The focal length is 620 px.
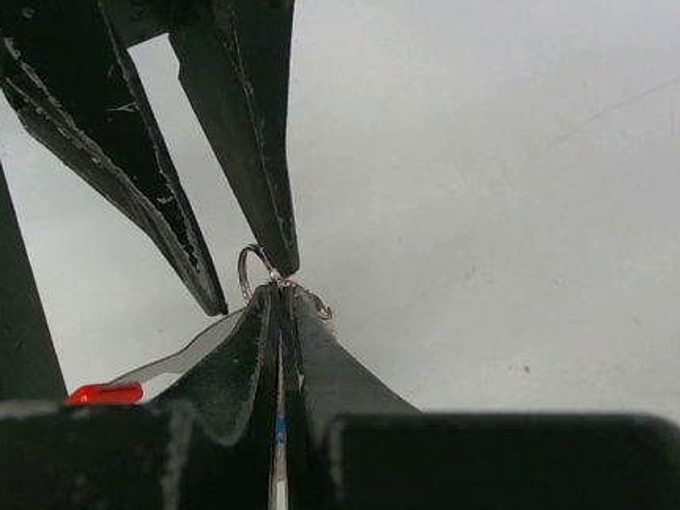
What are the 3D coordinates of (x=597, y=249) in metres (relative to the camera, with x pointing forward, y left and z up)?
(0.437, -0.175, 0.004)

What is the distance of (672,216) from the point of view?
0.464 m

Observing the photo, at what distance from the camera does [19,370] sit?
32.6cm

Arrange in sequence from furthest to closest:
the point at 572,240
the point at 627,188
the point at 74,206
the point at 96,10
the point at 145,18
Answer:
the point at 627,188 > the point at 572,240 > the point at 74,206 > the point at 145,18 > the point at 96,10

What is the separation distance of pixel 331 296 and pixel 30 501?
13.83 inches

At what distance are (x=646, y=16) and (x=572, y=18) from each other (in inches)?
2.94

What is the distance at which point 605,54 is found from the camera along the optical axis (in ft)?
1.760

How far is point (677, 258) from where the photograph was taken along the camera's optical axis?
1.463 feet

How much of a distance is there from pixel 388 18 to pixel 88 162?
404 millimetres

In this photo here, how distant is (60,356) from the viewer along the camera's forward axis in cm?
33.4

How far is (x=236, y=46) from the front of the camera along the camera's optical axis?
127mm

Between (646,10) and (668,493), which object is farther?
(646,10)

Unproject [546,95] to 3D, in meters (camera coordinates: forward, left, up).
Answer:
(0.502, -0.165, 0.128)

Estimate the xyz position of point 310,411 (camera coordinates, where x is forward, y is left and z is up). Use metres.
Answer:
(0.076, 0.004, -0.019)

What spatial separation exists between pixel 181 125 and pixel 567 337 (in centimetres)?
29.1

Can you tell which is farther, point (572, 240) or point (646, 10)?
point (646, 10)

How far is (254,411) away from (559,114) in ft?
1.551

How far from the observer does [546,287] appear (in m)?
0.415

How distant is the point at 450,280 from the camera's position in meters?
0.404

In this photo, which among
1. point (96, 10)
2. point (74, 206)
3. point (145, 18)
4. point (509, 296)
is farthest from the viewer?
point (509, 296)

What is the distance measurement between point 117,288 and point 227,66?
255 mm

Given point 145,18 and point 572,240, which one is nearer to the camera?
point 145,18

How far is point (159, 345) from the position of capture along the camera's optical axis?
1.140 feet
